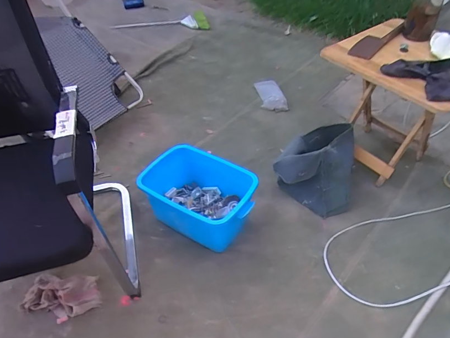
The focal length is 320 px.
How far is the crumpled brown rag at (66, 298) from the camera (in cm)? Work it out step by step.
Endpoints: (22, 299), (102, 302)
True span: about 26.4 cm
Span in the image = sqrt((102 - 22)^2 + (302 - 299)^2) = 80 px
Distance = focal length * true span / span in the image = 320 * 26.4 / 80 = 105.6 cm
